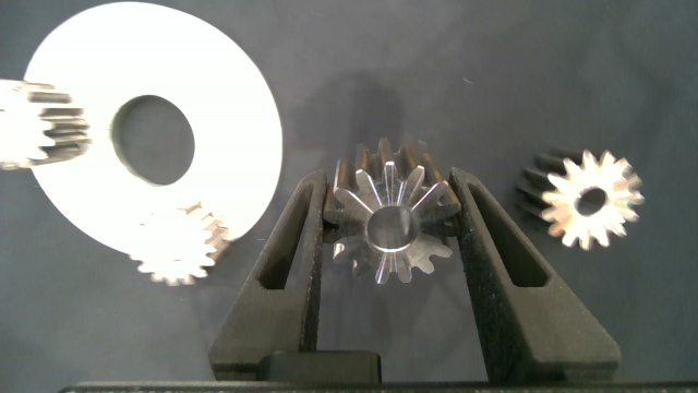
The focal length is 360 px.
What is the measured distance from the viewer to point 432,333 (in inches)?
8.99

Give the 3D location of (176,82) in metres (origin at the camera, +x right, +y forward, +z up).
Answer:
(-0.093, 0.184, 0.060)

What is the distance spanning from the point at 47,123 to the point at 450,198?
18.5cm

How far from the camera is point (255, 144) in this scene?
7.57 inches

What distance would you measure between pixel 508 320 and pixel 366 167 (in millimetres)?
52

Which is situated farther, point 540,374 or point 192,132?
point 192,132

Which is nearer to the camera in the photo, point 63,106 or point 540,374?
point 540,374

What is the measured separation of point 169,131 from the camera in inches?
7.74

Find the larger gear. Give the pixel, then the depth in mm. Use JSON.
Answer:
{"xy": [589, 199], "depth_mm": 182}

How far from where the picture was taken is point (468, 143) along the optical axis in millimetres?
198

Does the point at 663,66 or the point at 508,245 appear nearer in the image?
the point at 508,245

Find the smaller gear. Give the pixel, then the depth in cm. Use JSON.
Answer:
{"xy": [390, 224], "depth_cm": 10.2}

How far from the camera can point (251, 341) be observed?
0.214ft

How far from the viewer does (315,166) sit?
0.201m

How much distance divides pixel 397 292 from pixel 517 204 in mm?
89

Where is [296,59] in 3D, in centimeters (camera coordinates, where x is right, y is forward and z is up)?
(-3.1, 18.7, 7.3)

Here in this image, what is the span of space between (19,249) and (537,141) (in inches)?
12.44

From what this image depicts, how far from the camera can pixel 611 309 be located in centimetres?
22.4

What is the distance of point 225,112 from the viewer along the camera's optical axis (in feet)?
0.618
